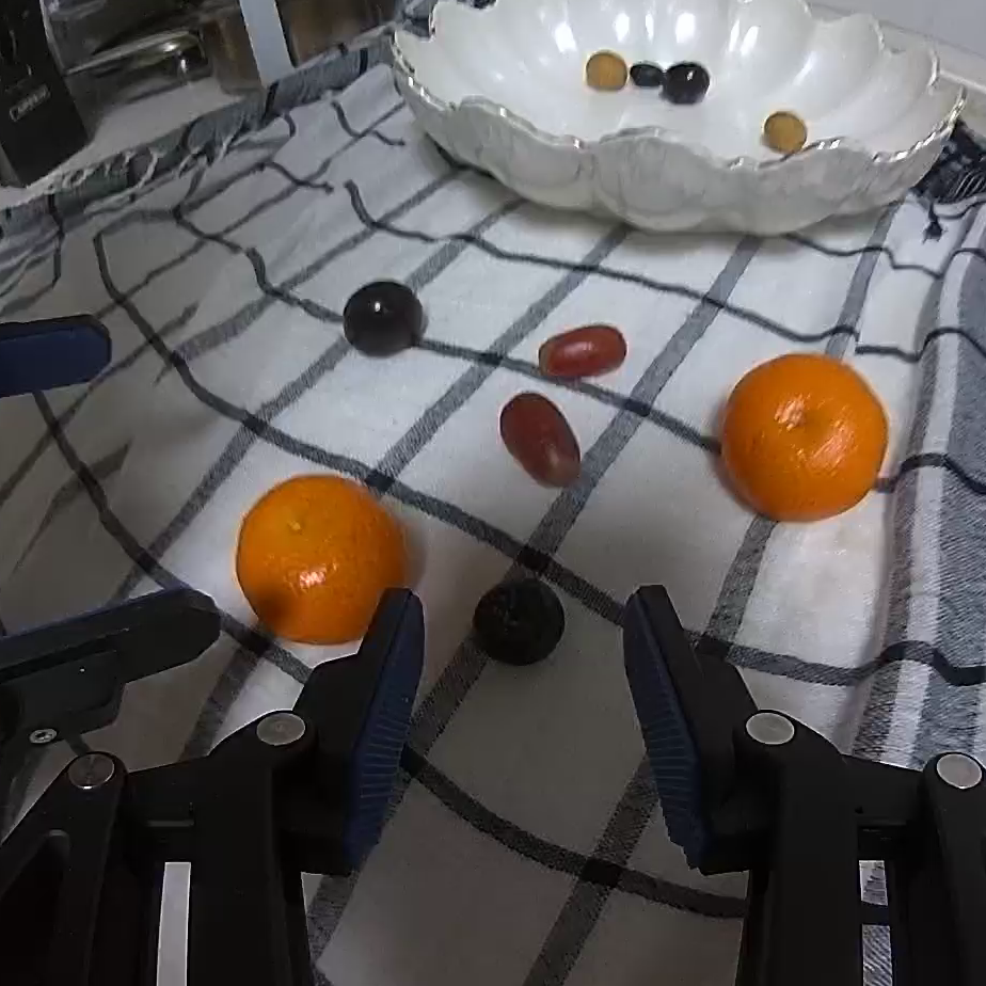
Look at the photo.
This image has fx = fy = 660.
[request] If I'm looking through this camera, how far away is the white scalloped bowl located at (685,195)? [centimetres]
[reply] 21.6
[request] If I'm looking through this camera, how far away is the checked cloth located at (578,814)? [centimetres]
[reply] 13.3
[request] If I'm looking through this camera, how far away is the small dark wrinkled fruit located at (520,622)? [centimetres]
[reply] 15.4
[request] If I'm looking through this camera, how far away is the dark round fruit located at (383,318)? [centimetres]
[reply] 22.4
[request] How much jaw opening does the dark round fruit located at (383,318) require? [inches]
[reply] 1.2
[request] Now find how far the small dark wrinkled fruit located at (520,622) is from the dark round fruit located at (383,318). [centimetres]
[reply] 12.0
